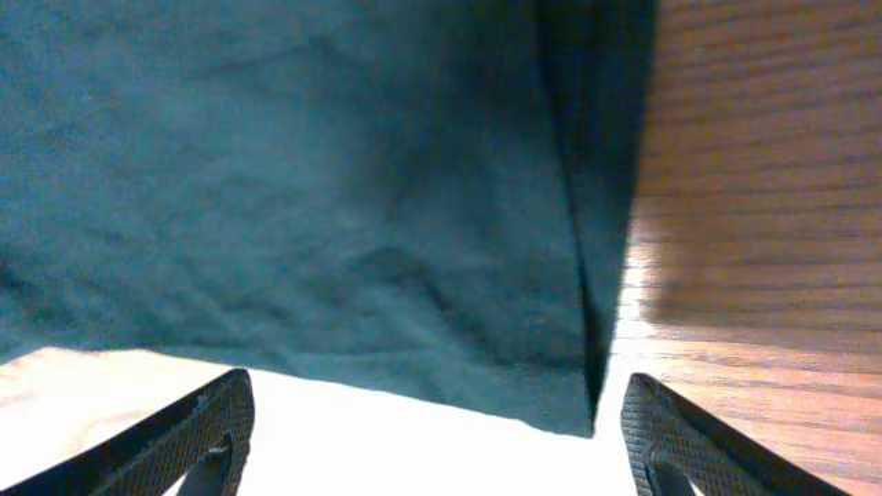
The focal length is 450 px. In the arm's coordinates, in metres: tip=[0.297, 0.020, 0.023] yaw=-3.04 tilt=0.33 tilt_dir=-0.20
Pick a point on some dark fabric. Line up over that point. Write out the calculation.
Dark fabric: pixel (285, 212)
Going straight down, the gripper lands at: (476, 329)
Offset right in the image ~ -0.061 m
Offset up in the image ~ 0.028 m
Image right, in the arm's axes = (cos(yaw), sin(yaw)) = (cos(-3.04), sin(-3.04)) = (-0.995, -0.101)
Image up, in the arm's axes = (-sin(yaw), cos(yaw)) = (0.101, -0.995)
Move = offset right * image right + offset up * image up = -0.061 * (-0.995, -0.101) + 0.028 * (0.101, -0.995) = (0.064, -0.022) m
New position = tip + move = (0.297, 0.020) + (0.064, -0.022) = (0.361, -0.002) m
Length of the move = sqrt(0.064**2 + (-0.022)**2) = 0.068 m
Lined up before the move (within 0.02 m)? 0.068 >= 0.02, so no
